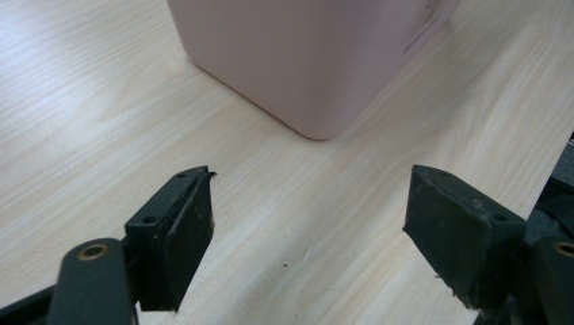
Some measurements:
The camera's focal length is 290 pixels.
Question: ok so the spot at (119,186) and the spot at (67,110), which one is further away from the camera in this shot
Tell me briefly.
Answer: It's the spot at (67,110).

Question: Please verify whether the lens is less than 200 mm from the spot at (446,256). Write 1 for yes and 0 for no.
Answer: 1

Question: Estimate the real-world distance between the spot at (481,22) and the spot at (446,256). Give it in millimetres. Tell me briefly.
Answer: roughly 280 mm

